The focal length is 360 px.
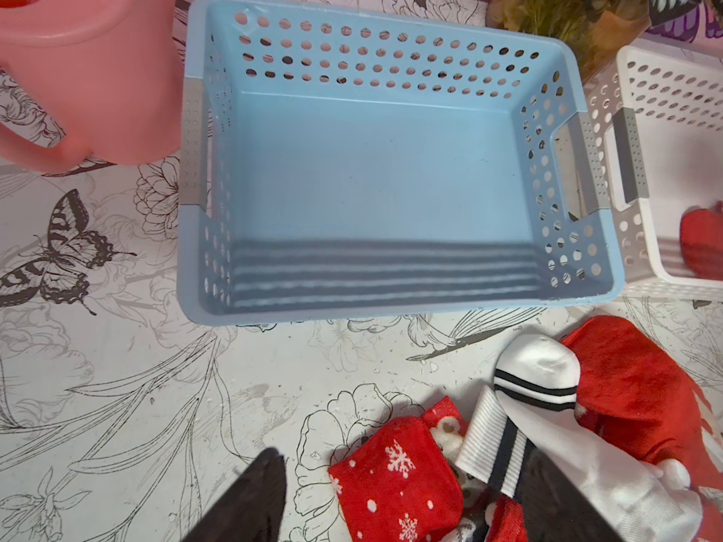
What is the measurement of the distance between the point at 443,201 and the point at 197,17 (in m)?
0.22

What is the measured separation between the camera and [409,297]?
1.003ft

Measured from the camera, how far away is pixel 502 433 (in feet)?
0.88

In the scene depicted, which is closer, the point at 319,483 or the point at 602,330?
the point at 319,483

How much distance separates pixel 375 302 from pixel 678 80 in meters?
0.37

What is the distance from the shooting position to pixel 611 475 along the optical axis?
223mm

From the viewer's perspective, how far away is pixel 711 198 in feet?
1.24

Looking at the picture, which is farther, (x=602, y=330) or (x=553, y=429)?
(x=602, y=330)

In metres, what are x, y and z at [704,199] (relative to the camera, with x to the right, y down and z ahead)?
(0.401, -0.078, 0.377)

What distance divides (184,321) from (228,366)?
0.147 feet

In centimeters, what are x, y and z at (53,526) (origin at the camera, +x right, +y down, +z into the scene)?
(-18.5, 14.7, 25.1)

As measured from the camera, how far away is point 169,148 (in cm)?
30.8

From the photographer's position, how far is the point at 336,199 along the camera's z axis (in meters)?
0.32

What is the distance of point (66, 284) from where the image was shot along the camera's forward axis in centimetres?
28.2

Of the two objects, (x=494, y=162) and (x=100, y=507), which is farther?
(x=494, y=162)

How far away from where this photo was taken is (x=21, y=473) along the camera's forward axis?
0.837ft

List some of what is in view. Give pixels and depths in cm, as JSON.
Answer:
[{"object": "snowflaked red sock", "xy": [399, 485], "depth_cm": 25.3}]

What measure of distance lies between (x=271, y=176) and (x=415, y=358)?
0.19 metres
